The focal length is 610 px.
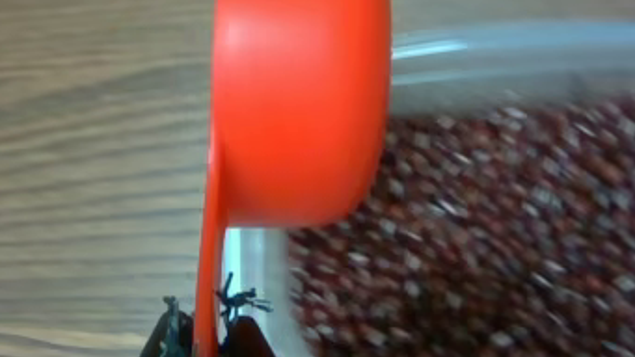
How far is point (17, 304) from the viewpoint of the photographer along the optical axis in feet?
0.870

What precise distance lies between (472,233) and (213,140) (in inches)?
5.34

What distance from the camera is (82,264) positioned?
263 millimetres

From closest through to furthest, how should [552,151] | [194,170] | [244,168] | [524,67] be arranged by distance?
[244,168] < [524,67] < [552,151] < [194,170]

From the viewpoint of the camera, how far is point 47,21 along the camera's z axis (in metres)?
0.280

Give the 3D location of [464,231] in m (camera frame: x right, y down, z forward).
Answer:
(0.047, 0.017, 0.210)

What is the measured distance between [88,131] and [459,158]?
0.539 feet

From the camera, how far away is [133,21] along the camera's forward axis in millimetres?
273

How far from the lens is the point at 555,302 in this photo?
0.205 meters

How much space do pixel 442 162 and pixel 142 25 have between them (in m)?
0.152

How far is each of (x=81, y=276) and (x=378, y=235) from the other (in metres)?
0.137

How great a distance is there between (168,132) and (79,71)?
0.187 feet

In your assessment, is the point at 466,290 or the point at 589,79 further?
the point at 466,290

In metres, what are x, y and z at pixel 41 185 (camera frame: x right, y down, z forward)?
(-0.130, 0.004, 0.270)

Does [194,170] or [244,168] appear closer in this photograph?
[244,168]

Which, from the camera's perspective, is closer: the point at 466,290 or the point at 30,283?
the point at 466,290

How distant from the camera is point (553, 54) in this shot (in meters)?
0.177

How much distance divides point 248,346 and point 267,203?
3.0cm

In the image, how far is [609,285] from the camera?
20.2 centimetres

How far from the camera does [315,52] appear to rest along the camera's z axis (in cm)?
9.4

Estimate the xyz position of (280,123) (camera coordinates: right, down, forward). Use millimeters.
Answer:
(-6, -9, 95)

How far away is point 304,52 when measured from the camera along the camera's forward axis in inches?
3.67

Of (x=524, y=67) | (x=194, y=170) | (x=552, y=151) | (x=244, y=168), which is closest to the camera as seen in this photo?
(x=244, y=168)
